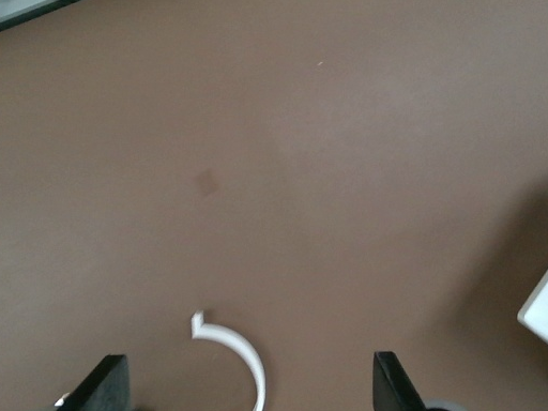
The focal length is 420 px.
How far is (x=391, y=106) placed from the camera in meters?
0.55

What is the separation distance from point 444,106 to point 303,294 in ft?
1.02

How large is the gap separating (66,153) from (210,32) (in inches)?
9.47

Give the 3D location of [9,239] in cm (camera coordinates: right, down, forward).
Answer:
(-33.5, 4.3, 52.4)

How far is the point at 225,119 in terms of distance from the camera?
53.7 cm

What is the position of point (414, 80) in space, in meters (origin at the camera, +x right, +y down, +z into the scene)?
(0.187, -0.166, 0.547)

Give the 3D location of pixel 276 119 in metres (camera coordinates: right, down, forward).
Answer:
(0.004, -0.112, 0.539)

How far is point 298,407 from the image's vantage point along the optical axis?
53.5 cm

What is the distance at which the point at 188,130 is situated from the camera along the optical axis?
1.755 ft

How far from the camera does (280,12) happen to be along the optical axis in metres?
0.54

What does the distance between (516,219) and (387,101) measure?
236mm

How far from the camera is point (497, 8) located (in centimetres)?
55.3

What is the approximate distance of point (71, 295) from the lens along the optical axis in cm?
52.6

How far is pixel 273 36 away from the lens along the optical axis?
0.54 metres

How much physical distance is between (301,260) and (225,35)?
30.8 cm

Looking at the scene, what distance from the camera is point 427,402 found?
542mm

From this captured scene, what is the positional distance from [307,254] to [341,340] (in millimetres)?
122

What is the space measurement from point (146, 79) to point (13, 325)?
354 millimetres
